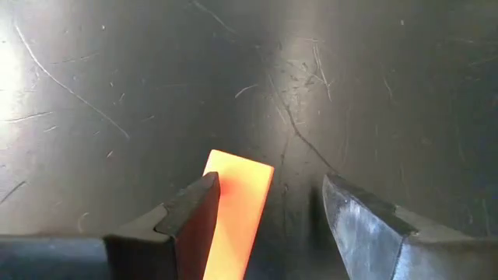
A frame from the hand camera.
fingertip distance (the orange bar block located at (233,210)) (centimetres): 2.0
